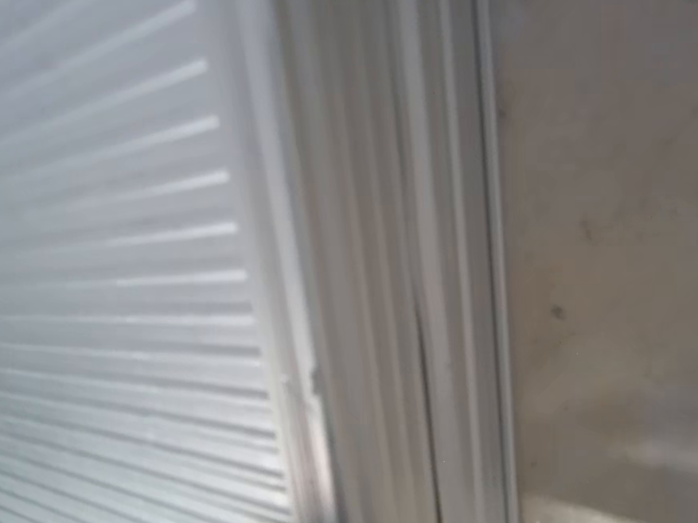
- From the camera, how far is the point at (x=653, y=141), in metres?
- 0.087 m
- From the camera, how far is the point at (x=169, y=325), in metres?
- 0.065 m
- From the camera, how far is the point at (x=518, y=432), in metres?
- 0.108 m
